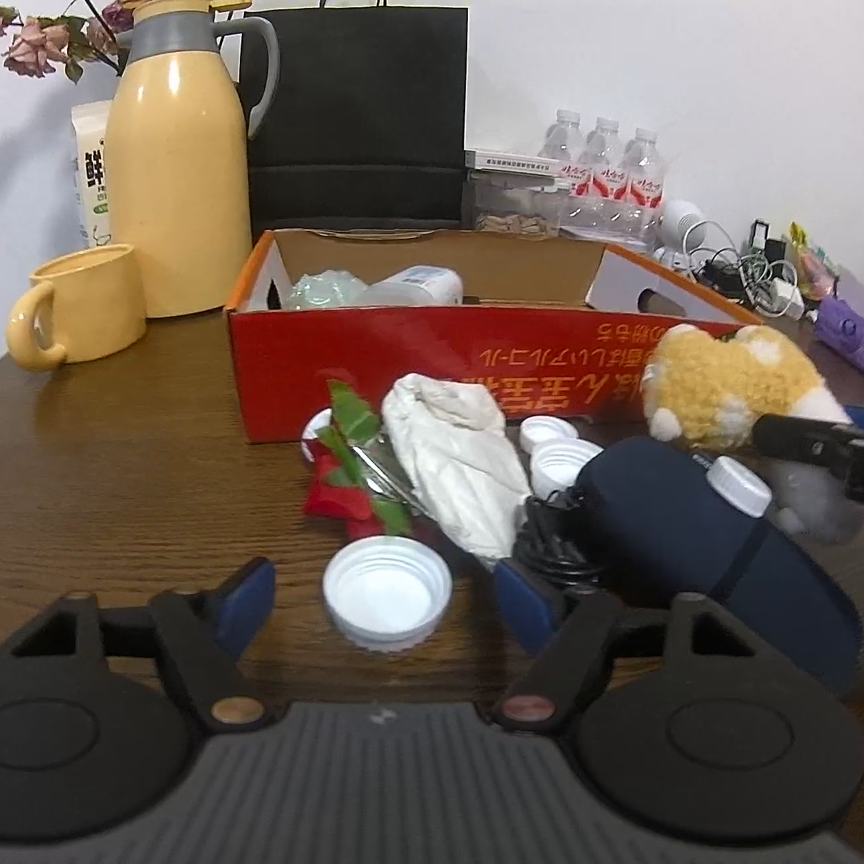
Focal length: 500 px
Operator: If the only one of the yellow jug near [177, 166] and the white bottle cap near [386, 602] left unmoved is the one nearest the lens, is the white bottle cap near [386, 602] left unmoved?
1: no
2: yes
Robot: 2
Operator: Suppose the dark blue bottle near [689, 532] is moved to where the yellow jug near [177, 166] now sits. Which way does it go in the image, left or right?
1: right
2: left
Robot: 2
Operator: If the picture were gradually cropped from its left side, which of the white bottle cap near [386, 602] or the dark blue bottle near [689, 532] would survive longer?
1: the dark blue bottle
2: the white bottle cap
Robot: 1
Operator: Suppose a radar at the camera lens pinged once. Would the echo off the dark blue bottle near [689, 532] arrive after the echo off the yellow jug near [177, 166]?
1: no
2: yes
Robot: 1
